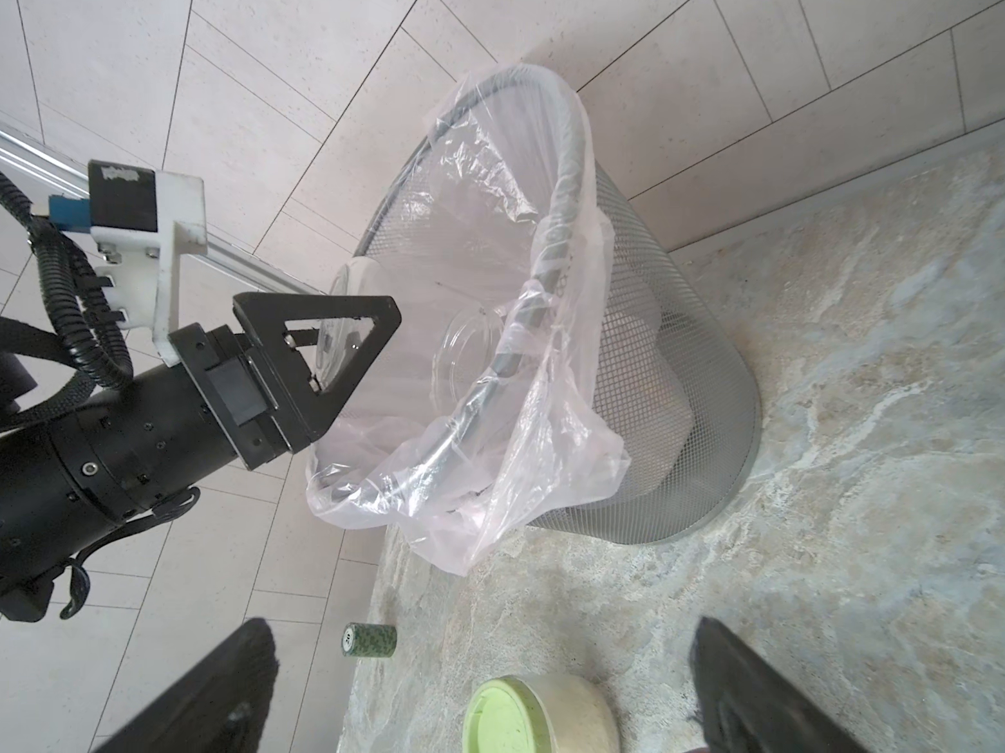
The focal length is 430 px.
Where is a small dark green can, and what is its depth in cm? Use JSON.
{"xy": [369, 638], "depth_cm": 60.2}
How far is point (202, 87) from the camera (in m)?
0.43
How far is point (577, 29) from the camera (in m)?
0.31
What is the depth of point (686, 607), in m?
0.35
